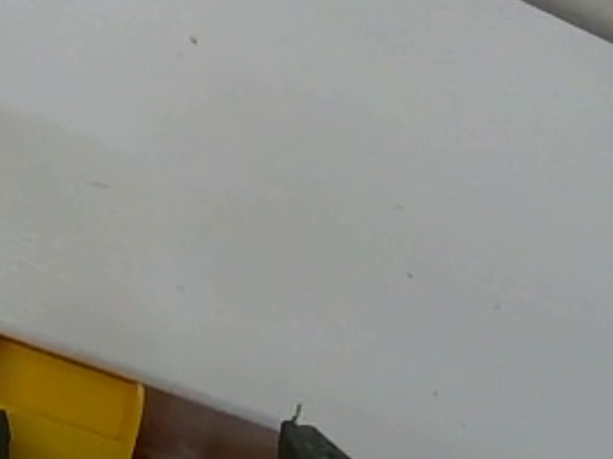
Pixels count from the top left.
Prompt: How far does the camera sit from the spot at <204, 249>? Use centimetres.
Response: Around 32.4 centimetres.

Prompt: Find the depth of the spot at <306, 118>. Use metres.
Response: Around 0.351 metres.

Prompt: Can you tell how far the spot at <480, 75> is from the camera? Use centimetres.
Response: Around 38.1 centimetres.

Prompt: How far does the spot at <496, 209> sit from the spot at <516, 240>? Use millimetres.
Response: Around 15 millimetres.

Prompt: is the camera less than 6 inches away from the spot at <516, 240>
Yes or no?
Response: No.

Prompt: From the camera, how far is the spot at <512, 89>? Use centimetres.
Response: Around 38.5 centimetres.

